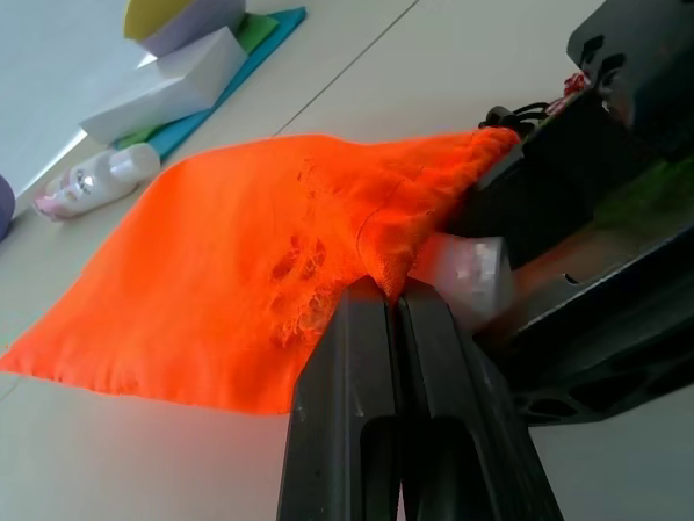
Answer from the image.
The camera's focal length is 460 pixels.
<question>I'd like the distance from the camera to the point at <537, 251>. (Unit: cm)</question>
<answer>roughly 12.6 centimetres</answer>
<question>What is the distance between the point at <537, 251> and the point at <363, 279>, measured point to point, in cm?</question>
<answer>roughly 5.8 centimetres</answer>
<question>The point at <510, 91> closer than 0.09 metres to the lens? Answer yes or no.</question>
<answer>no</answer>
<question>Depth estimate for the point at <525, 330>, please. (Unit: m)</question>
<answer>roughly 0.083 metres</answer>
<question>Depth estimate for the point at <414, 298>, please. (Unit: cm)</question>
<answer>roughly 8.2 centimetres</answer>
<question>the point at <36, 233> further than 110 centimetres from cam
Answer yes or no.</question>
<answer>no</answer>
